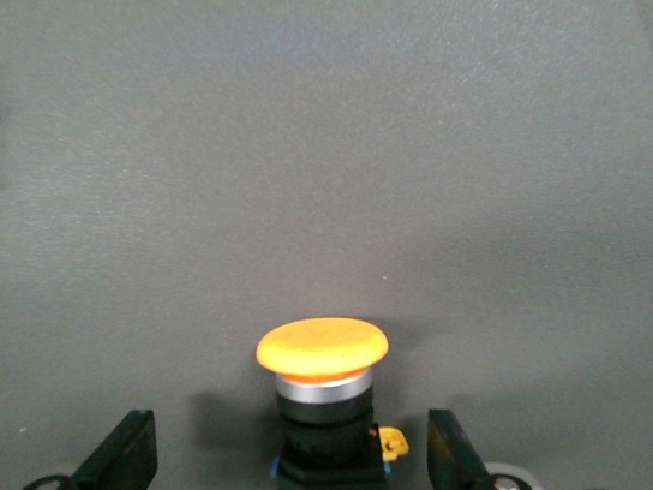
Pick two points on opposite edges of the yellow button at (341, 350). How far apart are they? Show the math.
True size: about 4.0 cm
Endpoints: (256, 350), (388, 350)
Size in pixels = 388 - 256 = 132 px
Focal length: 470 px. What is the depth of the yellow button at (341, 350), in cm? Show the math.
Depth = focal length * true size / size in pixels = 470 * 4.0 / 132 = 14.2 cm
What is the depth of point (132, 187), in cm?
15.9
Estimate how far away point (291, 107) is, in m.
0.155
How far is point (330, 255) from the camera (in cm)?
15.9
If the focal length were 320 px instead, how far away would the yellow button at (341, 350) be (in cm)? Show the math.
Depth = focal length * true size / size in pixels = 320 * 4.0 / 132 = 9.7 cm
